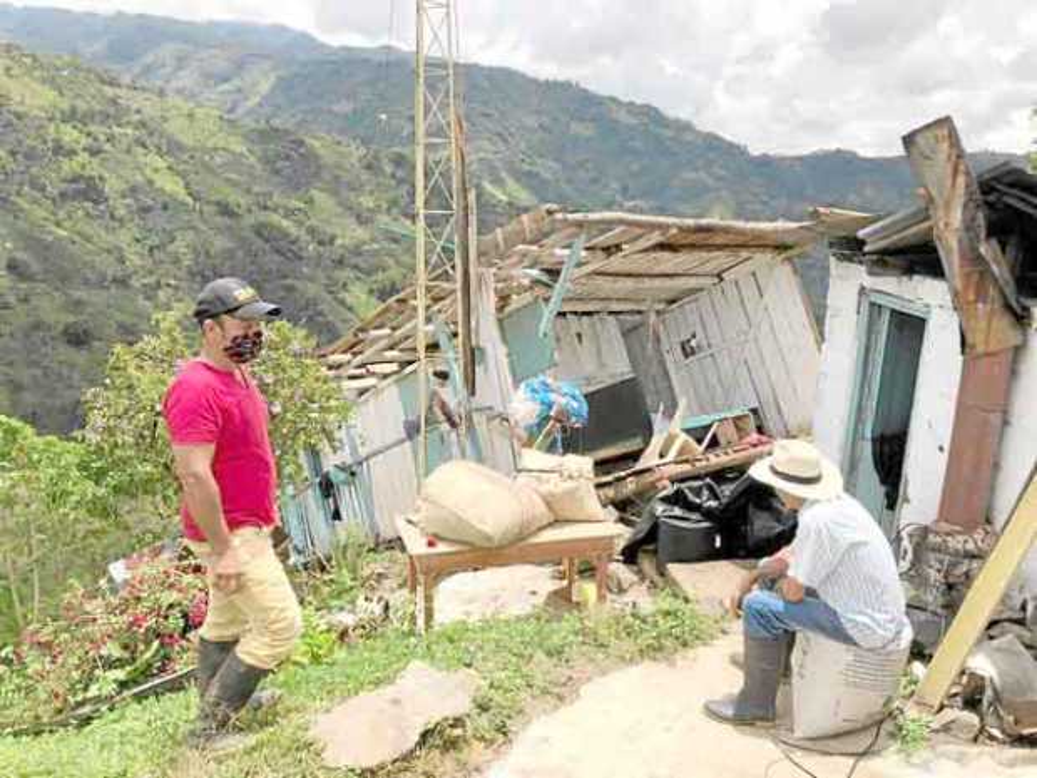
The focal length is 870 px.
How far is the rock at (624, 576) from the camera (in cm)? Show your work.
Edges: (607, 581), (641, 581)
Real size ≈ 28.1 cm
Size in pixels = 641 - 607 = 34 px
Distance from the camera = focal length × real size / size in pixels = 870 × 28.1 / 34 = 719.0 cm
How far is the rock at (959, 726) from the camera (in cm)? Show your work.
Edges: (932, 719), (980, 730)
Real size ≈ 25.6 cm
Size in pixels = √((980 - 932)² + (730 - 719)²) = 49 px
Distance from the camera = focal length × real size / size in pixels = 870 × 25.6 / 49 = 454.5 cm
